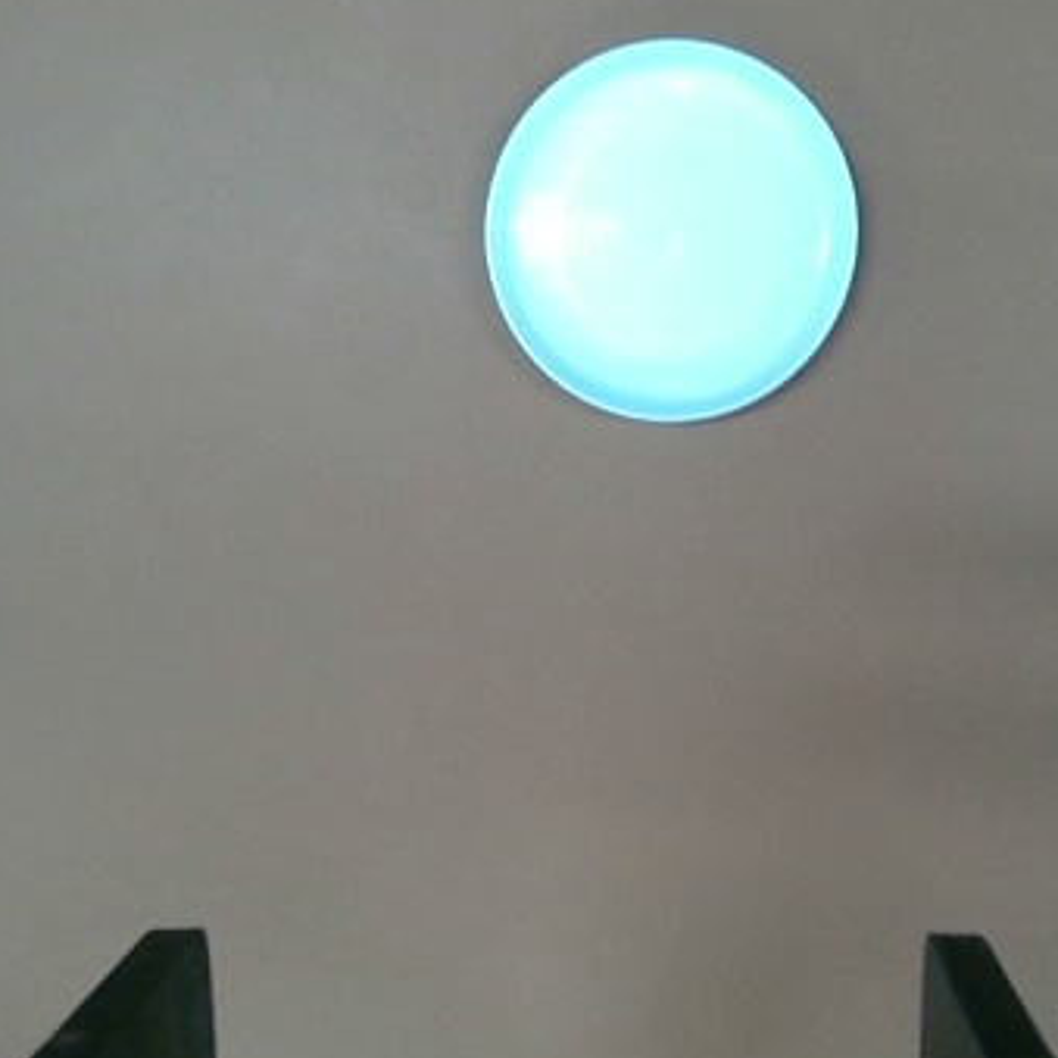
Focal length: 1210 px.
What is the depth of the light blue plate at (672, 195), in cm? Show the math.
Physical span ≈ 18.5 cm
Edges: (672, 42), (672, 419)
Apparent span = 419 − 42 = 377 px
Distance = focal length × physical span ÷ apparent span = 1210 × 18.5 ÷ 377 = 59.4 cm
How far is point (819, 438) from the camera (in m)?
0.63
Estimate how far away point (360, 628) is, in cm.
66.3
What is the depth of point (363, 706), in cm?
67.1
